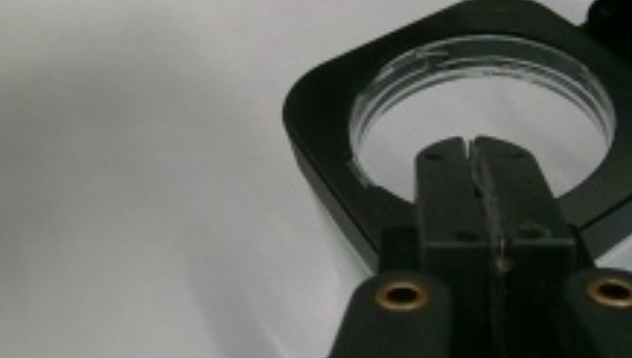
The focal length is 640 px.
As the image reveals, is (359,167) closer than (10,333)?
Yes

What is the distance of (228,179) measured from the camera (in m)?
0.251

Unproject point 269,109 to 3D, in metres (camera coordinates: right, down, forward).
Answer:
(-0.019, -0.030, 0.274)

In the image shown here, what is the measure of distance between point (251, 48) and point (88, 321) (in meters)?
0.144

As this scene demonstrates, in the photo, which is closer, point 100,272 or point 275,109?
point 100,272

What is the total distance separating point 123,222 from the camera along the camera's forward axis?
248mm

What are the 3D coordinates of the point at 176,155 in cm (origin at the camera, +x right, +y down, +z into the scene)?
(-5.5, -1.0, 26.6)

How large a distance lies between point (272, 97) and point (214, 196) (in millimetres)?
56

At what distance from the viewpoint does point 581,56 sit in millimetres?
136

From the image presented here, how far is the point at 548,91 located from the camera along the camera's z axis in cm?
14.5

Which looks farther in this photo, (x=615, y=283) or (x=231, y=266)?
(x=231, y=266)

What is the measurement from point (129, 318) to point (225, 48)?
14.3cm

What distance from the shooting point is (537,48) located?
0.143 m

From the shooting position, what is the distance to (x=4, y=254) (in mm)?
249

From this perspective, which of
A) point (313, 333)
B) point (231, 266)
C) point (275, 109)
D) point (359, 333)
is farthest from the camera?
point (275, 109)

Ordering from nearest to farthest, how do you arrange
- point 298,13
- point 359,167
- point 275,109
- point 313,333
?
point 359,167 → point 313,333 → point 275,109 → point 298,13

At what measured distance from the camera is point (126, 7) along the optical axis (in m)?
0.350

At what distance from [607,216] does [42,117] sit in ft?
0.855

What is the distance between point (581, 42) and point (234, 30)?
20.9 cm

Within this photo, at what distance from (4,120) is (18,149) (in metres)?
0.024

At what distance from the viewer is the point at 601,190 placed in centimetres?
10.8

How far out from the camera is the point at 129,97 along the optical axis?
0.298 m

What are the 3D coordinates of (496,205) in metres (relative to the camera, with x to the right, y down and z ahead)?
(0.024, 0.004, 0.082)
